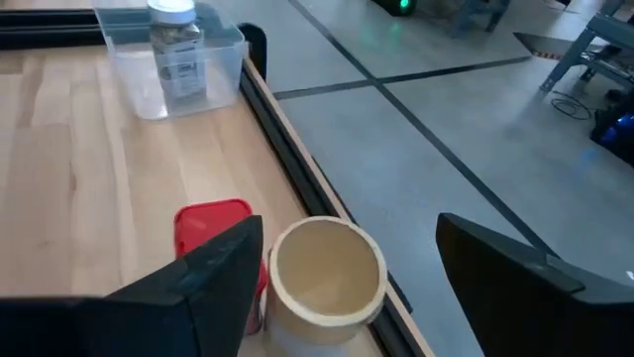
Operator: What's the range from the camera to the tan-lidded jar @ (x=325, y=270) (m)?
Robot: 0.157
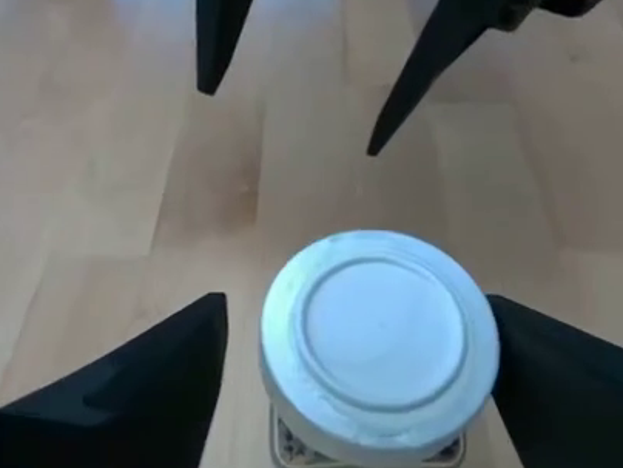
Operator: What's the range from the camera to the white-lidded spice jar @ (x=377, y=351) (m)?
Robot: 0.093
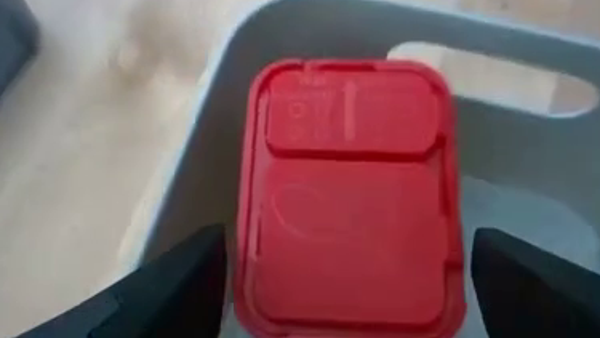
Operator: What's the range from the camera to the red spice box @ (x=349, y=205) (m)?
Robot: 0.109
